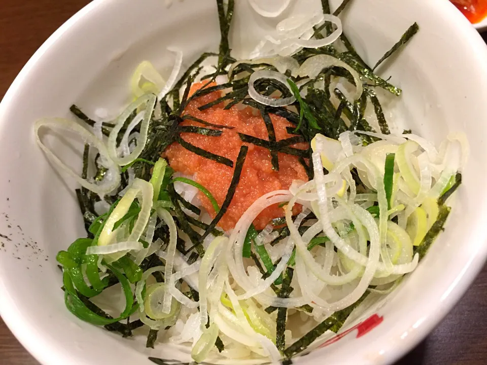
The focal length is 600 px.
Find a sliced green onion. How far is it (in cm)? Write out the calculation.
Position in the image: (88, 312)
Opposite edges: (64, 300), (137, 304)
Size in pixels = sqrt((137 - 64)**2 + (304 - 300)**2) = 73 px
Actual size ~ 1.7 cm
Distance = focal length * actual size / size in pixels = 600 * 1.7 / 73 = 14.0 cm
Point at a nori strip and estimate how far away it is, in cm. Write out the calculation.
Position in the image: (230, 190)
Opposite edges: (202, 241), (247, 147)
Size in pixels = sqrt((247 - 202)**2 + (241 - 147)**2) = 104 px
Actual size ~ 2.5 cm
Distance = focal length * actual size / size in pixels = 600 * 2.5 / 104 = 14.4 cm
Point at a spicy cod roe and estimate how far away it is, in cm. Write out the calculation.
Position in the image: (230, 149)
Opposite edges: (185, 109), (296, 212)
Size in pixels = sqrt((296 - 185)**2 + (212 - 109)**2) = 151 px
Actual size ~ 3.9 cm
Distance = focal length * actual size / size in pixels = 600 * 3.9 / 151 = 15.5 cm
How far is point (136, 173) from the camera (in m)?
0.161
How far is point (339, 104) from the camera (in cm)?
16.1
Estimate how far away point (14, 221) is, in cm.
14.2
